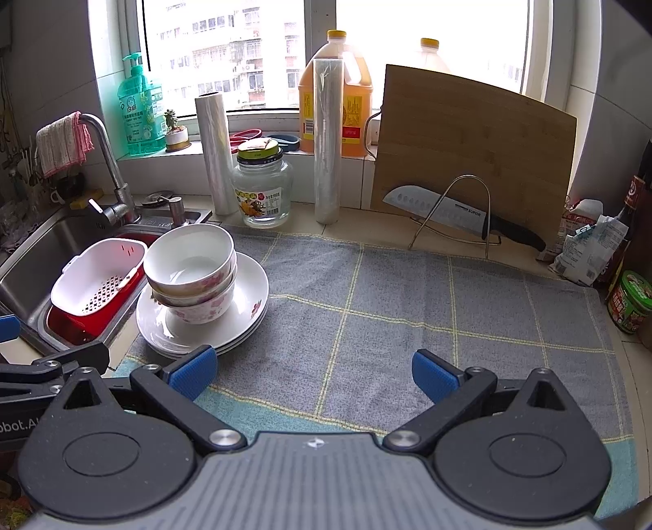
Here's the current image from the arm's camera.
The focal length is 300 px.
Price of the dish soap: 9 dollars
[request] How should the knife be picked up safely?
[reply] By its black handle, avoiding the blade
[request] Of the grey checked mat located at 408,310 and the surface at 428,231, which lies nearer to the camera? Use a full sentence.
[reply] Comparing the grey checked mat located at 408,310 and the surface at 428,231, the smaller distance from the camera belongs to the grey checked mat located at 408,310.
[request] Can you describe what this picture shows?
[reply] A black gripper with blue pads faces a kitchen counter by a window, with a sink, stacked dishes, a knife, a wooden board and various bottles.
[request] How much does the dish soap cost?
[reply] The dish soap costs 9 dollars.
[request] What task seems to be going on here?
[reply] Possibly tidying kitchen items
